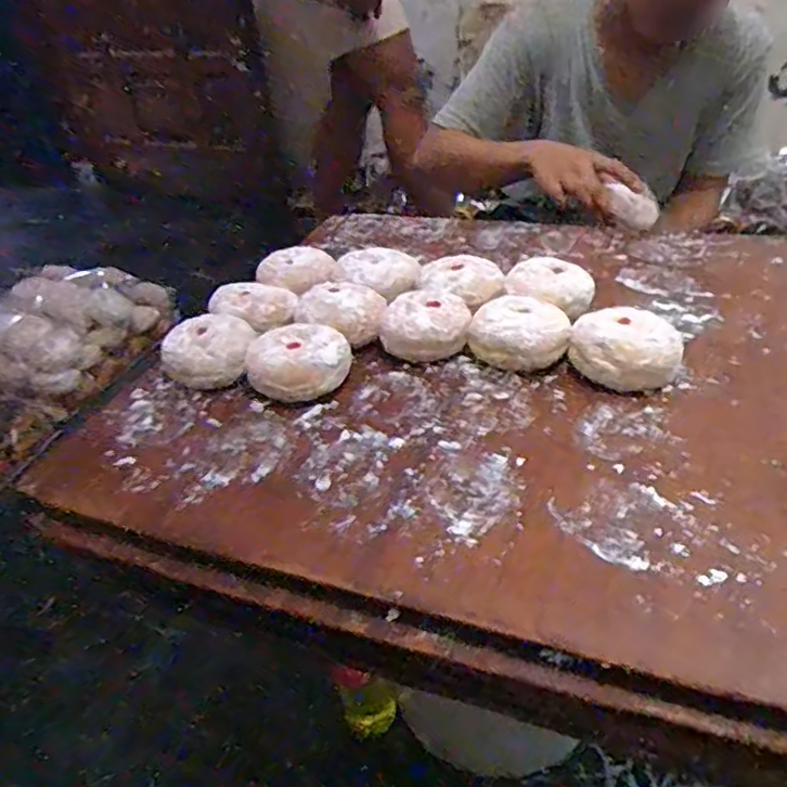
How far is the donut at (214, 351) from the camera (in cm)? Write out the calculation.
Endpoints: (164, 337), (257, 337)
True size ~ 8.4 cm
Size in the image = 257 - 164 = 93 px
Focal length ~ 660 px
Distance = focal length * true size / size in the image = 660 * 8.4 / 93 = 59.6 cm
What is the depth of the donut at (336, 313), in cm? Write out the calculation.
Endpoints: (299, 296), (378, 332)
True size ~ 8.1 cm
Size in the image = sqrt((378 - 299)**2 + (332 - 296)**2) = 87 px
Distance = focal length * true size / size in the image = 660 * 8.1 / 87 = 61.4 cm
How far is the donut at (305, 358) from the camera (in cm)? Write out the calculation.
Endpoints: (244, 363), (352, 363)
True size ~ 9.3 cm
Size in the image = 352 - 244 = 108 px
Distance = focal length * true size / size in the image = 660 * 9.3 / 108 = 56.8 cm
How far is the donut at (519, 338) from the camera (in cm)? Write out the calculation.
Endpoints: (467, 333), (570, 333)
True size ~ 8.9 cm
Size in the image = 570 - 467 = 103 px
Distance = focal length * true size / size in the image = 660 * 8.9 / 103 = 57.0 cm
